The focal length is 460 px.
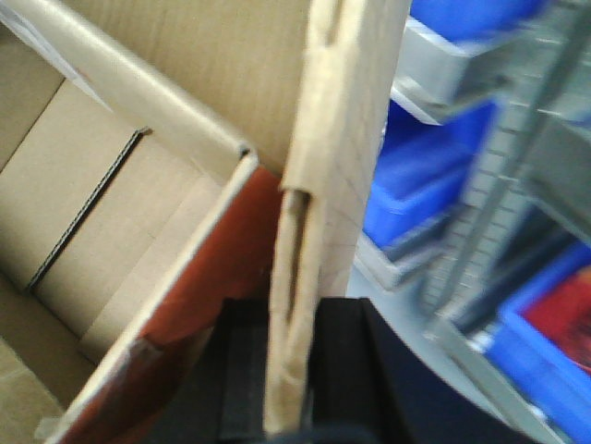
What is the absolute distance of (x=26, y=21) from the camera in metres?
0.21

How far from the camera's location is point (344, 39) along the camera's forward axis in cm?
8.3

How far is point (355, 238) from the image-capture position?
0.616ft

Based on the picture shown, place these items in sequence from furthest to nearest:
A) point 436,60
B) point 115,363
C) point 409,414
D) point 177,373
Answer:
point 436,60 → point 177,373 → point 115,363 → point 409,414

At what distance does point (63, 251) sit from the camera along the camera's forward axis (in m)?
0.32

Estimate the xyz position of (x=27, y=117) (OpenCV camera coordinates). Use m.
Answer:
(-0.195, -0.065, 0.337)

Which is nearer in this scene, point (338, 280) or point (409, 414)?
point (409, 414)

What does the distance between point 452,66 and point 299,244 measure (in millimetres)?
546

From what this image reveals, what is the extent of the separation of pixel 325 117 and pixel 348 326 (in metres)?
0.05

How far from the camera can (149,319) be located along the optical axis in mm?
112

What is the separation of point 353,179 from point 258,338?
55 millimetres

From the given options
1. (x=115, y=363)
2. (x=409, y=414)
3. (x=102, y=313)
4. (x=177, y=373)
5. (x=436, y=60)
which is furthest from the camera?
(x=436, y=60)

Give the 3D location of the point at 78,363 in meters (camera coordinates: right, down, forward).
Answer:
(-0.131, 0.096, 0.280)

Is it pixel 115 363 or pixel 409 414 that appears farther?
pixel 115 363

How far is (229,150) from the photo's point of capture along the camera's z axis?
0.13m

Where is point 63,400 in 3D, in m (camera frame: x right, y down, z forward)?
(-0.119, 0.100, 0.236)

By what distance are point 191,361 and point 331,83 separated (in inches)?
4.19

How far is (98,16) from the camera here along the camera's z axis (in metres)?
0.28

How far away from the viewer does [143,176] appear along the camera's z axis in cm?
31.0

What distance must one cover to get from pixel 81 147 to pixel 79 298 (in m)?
0.11

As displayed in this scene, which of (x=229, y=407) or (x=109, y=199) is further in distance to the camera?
(x=109, y=199)

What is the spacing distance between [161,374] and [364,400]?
0.263 feet

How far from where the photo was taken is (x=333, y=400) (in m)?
0.08
